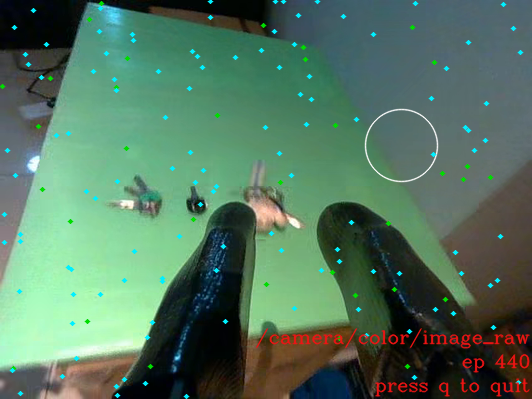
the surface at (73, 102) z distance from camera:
0.400 metres.
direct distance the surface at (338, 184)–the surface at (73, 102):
0.337 metres.
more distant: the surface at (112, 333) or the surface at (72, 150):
The surface at (72, 150).
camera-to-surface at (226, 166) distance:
0.388 metres.
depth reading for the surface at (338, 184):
0.419 metres.
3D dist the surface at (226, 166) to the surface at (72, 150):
0.162 metres.
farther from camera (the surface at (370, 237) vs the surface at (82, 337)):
The surface at (82, 337).
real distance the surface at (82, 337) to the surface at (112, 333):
0.020 metres.
